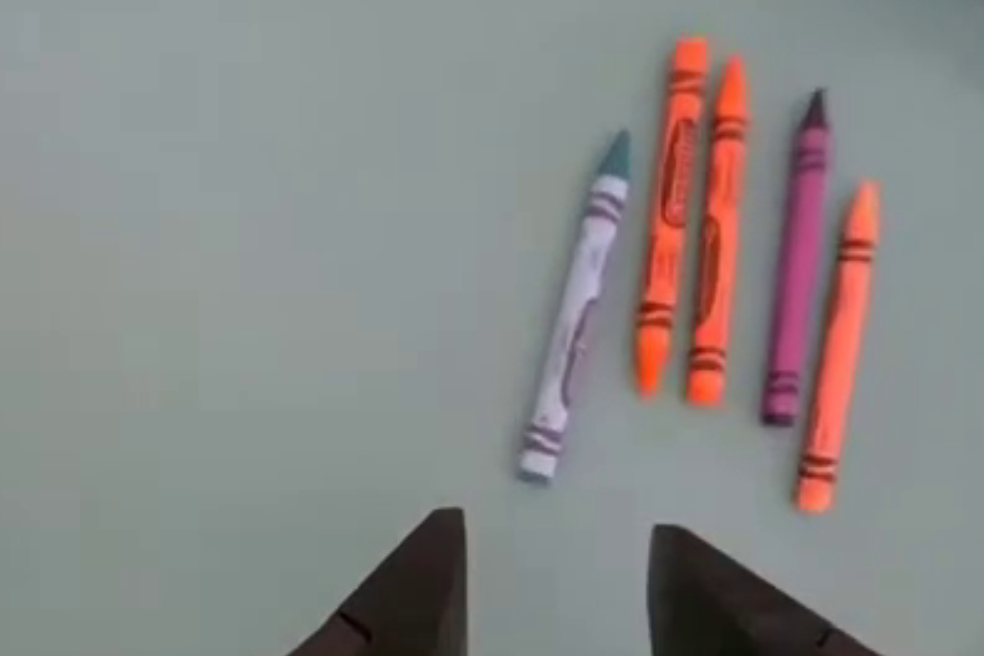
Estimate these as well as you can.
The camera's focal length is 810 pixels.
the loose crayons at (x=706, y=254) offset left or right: 4.6 cm to the right
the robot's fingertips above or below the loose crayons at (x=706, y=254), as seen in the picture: Below
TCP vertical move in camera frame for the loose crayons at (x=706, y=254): Up
